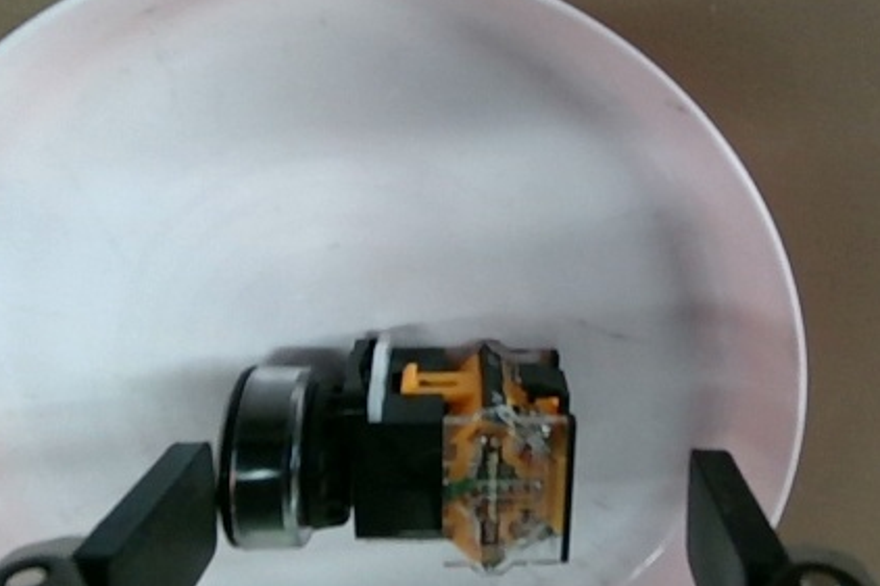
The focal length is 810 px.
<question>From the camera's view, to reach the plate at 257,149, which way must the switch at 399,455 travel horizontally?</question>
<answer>left</answer>
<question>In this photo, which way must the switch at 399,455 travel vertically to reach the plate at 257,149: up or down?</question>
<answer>up</answer>
